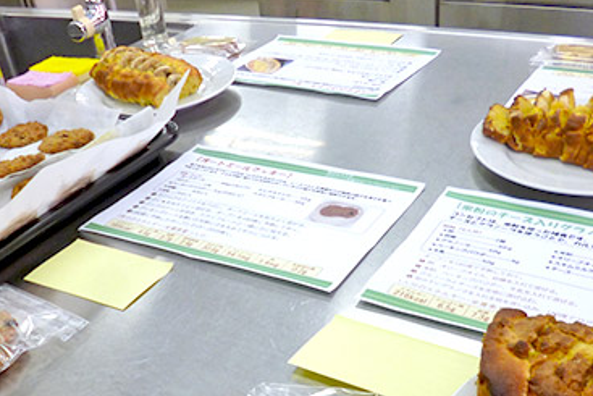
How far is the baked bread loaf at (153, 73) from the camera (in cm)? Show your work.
Edge pixels: (93, 66), (198, 90)
Real size ≈ 21.1 cm
Apparent size = √((198 - 93)² + (90 - 66)²) = 108 px
Focal length ≈ 670 px
Depth = focal length · real size / apparent size = 670 · 21.1 / 108 = 130.9 cm
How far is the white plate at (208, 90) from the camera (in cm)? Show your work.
Edge pixels: (85, 103), (233, 64)
Real size ≈ 31.0 cm
Apparent size = √((233 - 85)² + (103 - 64)²) = 153 px
Depth = focal length · real size / apparent size = 670 · 31.0 / 153 = 135.8 cm
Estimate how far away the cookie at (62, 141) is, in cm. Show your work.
Edge pixels: (38, 147), (94, 134)
Real size ≈ 9.8 cm
Apparent size = √((94 - 38)² + (147 - 134)²) = 57 px
Depth = focal length · real size / apparent size = 670 · 9.8 / 57 = 115.2 cm
